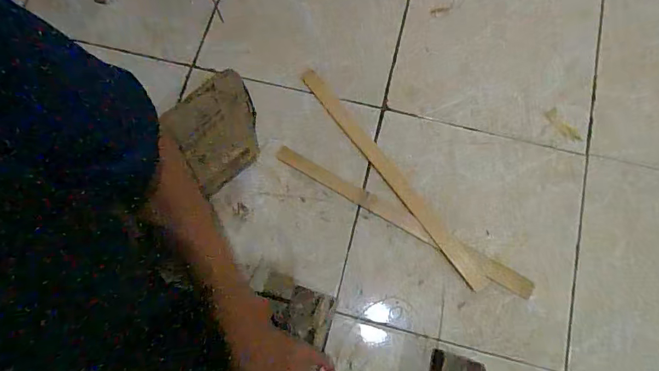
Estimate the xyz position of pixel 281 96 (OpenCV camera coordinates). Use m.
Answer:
(-0.072, -0.133, 0.637)

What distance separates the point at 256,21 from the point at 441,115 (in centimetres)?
32.8

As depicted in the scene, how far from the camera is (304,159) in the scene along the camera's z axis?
0.603m

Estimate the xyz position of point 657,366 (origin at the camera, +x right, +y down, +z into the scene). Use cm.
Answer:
(40.6, 22.5, 52.9)

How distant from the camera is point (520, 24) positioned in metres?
0.646

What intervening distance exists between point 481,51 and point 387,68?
0.466ft

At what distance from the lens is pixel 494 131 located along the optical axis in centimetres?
60.4

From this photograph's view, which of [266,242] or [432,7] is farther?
[432,7]

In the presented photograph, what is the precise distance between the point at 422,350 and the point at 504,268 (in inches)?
5.90

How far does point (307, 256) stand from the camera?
56.3 centimetres

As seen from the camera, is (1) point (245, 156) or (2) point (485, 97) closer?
(1) point (245, 156)

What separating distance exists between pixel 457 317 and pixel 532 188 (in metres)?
0.202

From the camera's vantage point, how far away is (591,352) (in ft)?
1.730

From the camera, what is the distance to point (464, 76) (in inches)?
24.88

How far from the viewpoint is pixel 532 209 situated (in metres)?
0.571

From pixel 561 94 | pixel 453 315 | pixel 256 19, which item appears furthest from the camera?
pixel 256 19

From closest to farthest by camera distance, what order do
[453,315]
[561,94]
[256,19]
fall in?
1. [453,315]
2. [561,94]
3. [256,19]

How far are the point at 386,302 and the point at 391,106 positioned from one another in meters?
0.281

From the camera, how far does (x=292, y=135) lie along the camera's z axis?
0.612 m

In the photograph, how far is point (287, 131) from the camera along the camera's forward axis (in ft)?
2.013

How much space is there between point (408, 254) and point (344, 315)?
115mm

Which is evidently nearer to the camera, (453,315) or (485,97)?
(453,315)

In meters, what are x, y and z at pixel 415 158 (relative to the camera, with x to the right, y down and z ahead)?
(0.121, -0.037, 0.601)
